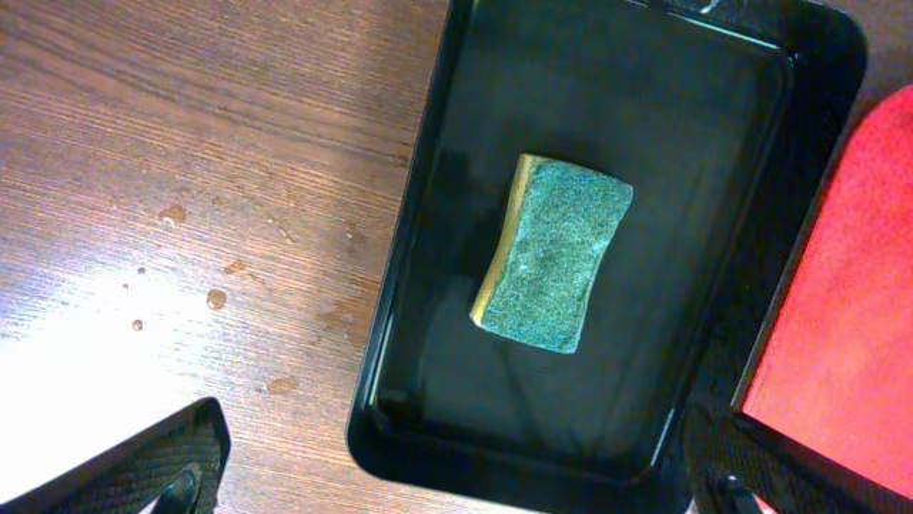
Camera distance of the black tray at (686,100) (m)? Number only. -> 0.247
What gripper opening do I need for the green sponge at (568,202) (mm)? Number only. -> 52
